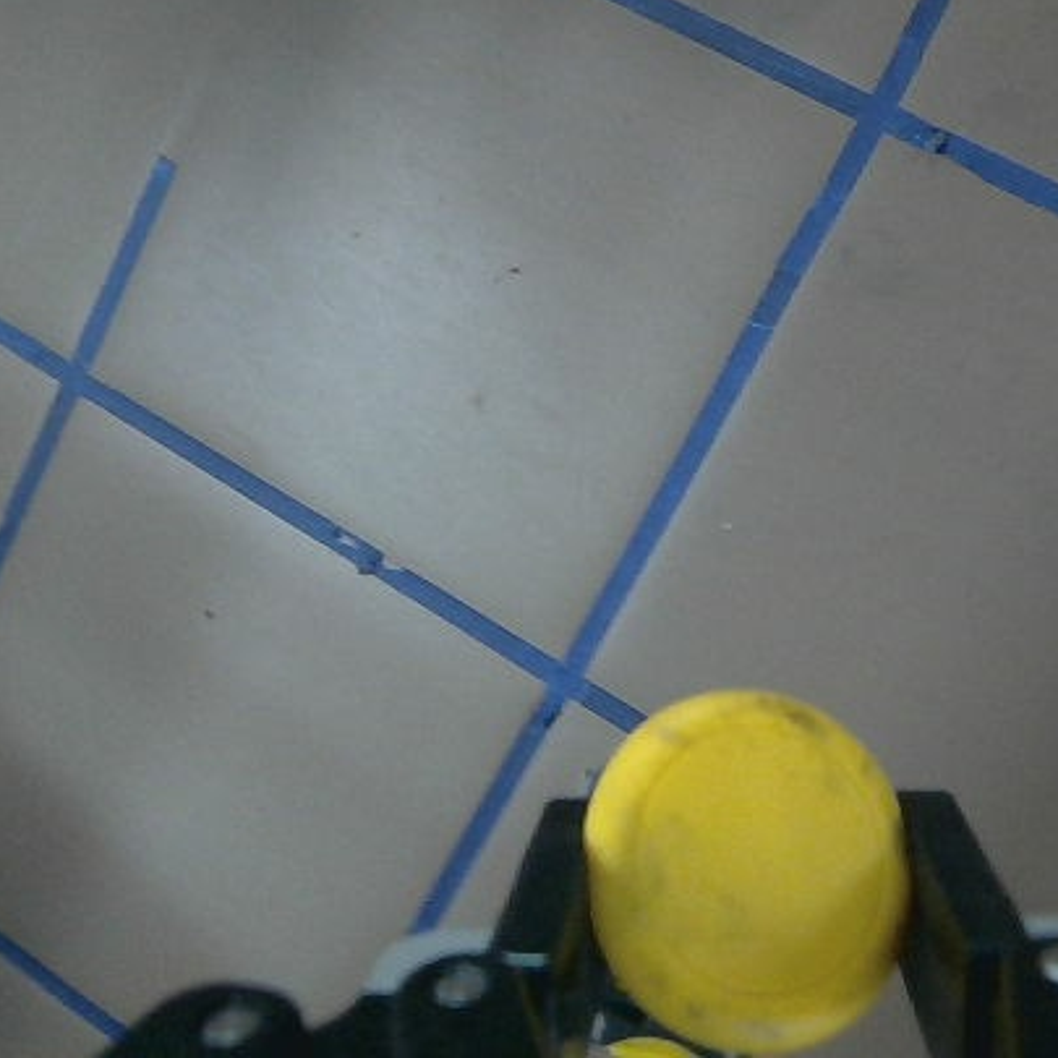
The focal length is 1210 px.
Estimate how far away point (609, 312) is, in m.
0.455
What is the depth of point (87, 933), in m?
0.536
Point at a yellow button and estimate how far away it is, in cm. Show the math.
Location: (743, 824)
Opposite edges: (591, 872), (905, 872)
Span in pixels = 905 − 591 = 314 px
Actual span ≈ 3.7 cm
Distance = focal length × actual span ÷ span in pixels = 1210 × 3.7 ÷ 314 = 14.3 cm
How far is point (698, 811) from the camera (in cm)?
14.2
